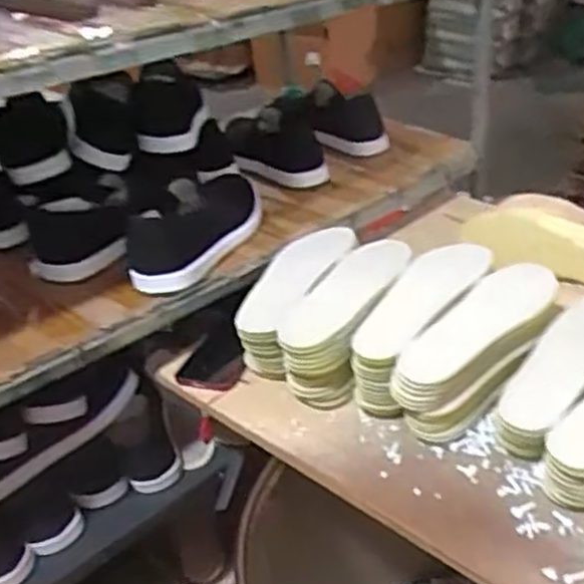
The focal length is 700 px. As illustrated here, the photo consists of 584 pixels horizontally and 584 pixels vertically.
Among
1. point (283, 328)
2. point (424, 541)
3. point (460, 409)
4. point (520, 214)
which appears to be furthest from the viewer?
point (520, 214)

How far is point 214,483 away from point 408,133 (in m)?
0.73

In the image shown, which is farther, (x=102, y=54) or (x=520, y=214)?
(x=520, y=214)

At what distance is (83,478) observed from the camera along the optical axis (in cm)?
101.8

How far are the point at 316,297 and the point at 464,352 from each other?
0.675 feet

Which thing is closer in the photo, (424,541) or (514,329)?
(424,541)

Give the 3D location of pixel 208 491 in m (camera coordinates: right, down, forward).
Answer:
(-0.123, 0.301, 1.058)

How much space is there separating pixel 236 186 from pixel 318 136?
10.05 inches

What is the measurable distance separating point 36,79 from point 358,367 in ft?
1.35

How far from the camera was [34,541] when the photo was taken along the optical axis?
95.7 centimetres

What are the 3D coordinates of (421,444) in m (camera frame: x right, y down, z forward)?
(0.139, 0.163, 0.728)

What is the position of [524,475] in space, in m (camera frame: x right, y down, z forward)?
(0.235, 0.185, 0.667)

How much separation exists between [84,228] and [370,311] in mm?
401

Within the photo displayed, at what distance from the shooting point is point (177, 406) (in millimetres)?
1160

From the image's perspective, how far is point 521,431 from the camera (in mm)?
657

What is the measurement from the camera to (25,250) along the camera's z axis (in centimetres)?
105.5

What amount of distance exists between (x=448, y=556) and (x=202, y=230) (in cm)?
52.7

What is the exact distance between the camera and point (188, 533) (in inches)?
41.41

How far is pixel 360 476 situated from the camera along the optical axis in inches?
28.11

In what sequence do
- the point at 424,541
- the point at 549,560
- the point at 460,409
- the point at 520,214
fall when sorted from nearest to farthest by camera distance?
1. the point at 549,560
2. the point at 424,541
3. the point at 460,409
4. the point at 520,214

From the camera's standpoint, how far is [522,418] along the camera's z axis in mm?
656

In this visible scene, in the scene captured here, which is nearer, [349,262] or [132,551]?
[349,262]

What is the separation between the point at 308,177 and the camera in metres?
1.14
